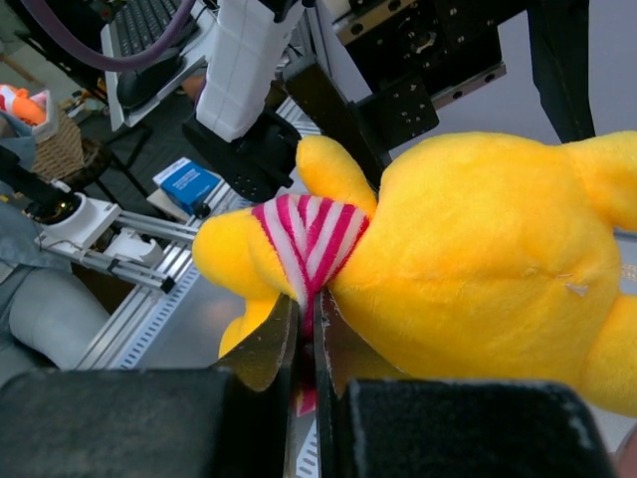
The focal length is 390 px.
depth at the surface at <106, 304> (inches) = 37.5
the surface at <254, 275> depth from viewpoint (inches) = 5.9
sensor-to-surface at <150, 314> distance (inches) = 29.0
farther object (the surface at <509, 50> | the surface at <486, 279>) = surface at <509, 50>
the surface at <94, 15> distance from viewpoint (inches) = 96.7
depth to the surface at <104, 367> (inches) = 27.1
